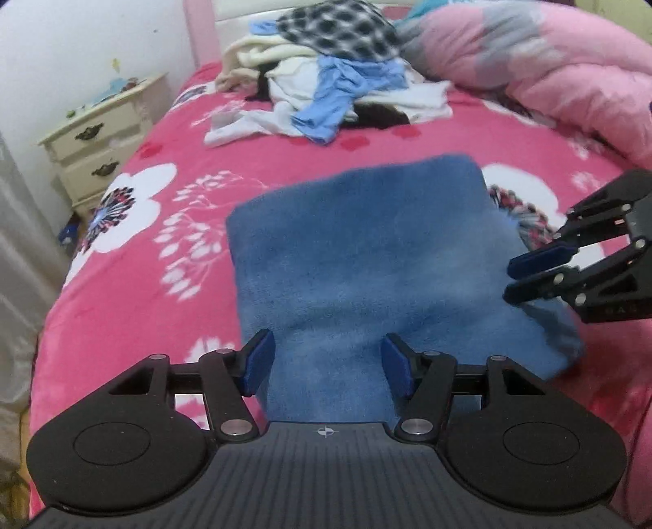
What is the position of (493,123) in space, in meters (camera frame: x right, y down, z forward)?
(0.306, -0.264, 0.455)

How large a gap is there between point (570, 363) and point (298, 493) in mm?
209

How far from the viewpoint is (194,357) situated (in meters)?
0.195

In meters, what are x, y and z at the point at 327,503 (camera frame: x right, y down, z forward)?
(0.000, 0.041, 0.041)

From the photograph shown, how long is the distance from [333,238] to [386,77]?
48.6cm

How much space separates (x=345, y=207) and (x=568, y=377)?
0.664 feet

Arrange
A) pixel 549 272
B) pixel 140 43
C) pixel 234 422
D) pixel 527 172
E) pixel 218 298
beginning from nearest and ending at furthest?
pixel 234 422, pixel 549 272, pixel 218 298, pixel 527 172, pixel 140 43

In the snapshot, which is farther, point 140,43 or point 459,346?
point 140,43

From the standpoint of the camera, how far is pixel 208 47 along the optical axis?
102.0cm

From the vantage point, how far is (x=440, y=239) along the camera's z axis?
0.205 m

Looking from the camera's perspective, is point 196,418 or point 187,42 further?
point 187,42

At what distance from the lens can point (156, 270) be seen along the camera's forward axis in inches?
10.02

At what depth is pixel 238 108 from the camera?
566mm

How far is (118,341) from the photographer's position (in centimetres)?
20.4

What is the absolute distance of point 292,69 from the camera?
0.533 metres

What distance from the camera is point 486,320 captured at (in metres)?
0.178

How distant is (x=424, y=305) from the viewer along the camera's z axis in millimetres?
177

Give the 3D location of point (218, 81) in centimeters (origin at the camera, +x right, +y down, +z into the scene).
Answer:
(-29.8, -51.2, 69.3)

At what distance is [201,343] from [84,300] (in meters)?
0.159

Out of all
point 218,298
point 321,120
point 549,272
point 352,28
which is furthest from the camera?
point 352,28

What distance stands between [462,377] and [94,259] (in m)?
0.365

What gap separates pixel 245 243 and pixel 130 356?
0.436 feet

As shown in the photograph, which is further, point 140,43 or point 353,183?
point 140,43
